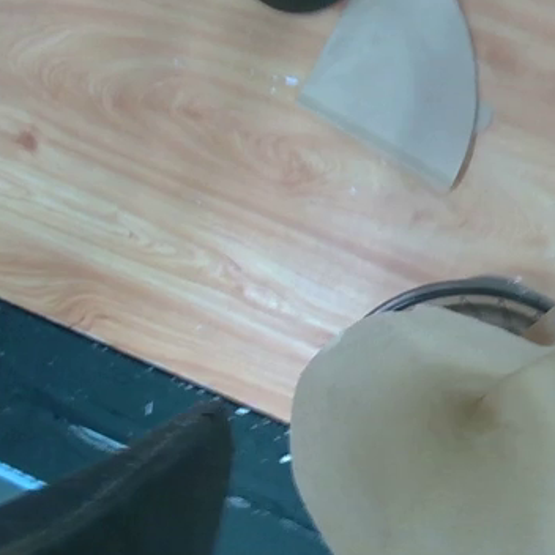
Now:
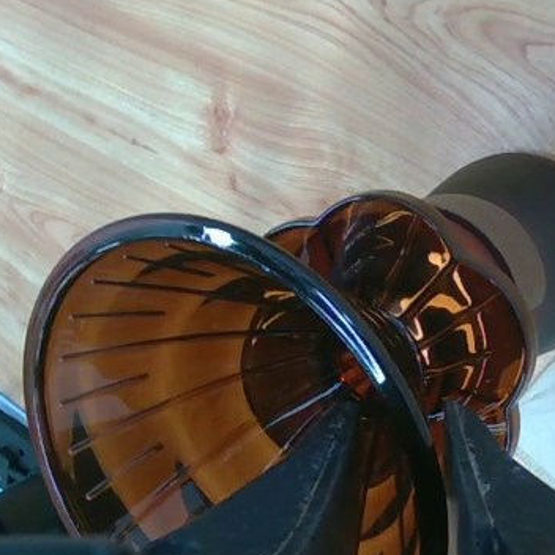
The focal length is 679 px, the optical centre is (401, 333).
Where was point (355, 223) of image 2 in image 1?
out of view
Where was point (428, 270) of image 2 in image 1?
out of view
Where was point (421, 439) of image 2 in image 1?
moved
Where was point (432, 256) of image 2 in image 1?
out of view
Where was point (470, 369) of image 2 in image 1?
out of view
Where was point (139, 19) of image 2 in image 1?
out of view
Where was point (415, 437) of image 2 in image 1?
moved
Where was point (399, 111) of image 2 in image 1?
out of view
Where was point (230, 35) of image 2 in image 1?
out of view
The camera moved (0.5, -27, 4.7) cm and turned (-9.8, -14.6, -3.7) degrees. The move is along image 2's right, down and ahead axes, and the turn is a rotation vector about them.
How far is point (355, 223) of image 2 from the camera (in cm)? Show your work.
Same point in image 1: out of view, so can't triangulate
Depth by eye ≈ 17.2 cm
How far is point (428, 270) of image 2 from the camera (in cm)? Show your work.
Same point in image 1: out of view, so can't triangulate
Depth by eye ≈ 16.4 cm
